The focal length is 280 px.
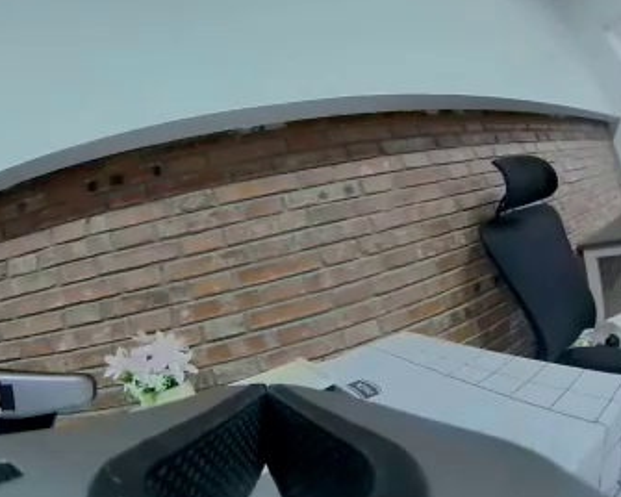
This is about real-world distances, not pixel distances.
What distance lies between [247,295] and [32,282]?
63.6cm

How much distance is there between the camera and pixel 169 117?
593 millimetres

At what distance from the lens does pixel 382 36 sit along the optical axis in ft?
2.72

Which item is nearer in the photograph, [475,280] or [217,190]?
[217,190]

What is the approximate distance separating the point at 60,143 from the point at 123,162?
189 mm

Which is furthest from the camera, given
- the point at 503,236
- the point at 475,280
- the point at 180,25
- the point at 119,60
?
the point at 475,280

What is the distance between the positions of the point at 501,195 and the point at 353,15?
873 millimetres

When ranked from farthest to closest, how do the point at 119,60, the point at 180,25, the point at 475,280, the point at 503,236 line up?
the point at 475,280 > the point at 503,236 > the point at 180,25 > the point at 119,60

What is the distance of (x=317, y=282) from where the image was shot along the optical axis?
30.98 inches

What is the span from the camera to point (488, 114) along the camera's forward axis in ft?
3.66

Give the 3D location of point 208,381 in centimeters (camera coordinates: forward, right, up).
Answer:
(66.6, -26.2, -35.5)

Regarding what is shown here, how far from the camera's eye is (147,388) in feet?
1.48

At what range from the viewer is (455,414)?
0.37 m

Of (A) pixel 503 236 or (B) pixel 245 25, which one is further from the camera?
(A) pixel 503 236

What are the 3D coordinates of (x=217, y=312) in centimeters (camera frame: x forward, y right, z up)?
(69.9, -24.1, -17.0)

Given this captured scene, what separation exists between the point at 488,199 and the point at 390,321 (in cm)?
64.0

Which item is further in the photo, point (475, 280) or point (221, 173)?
point (475, 280)

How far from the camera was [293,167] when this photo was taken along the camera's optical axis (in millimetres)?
815

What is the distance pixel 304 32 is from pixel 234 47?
231mm

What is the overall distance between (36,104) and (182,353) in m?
0.78

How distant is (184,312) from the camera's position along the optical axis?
67.4 centimetres

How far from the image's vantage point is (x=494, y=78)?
971mm

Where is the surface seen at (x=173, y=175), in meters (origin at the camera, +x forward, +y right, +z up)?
(0.713, -0.381, 0.210)
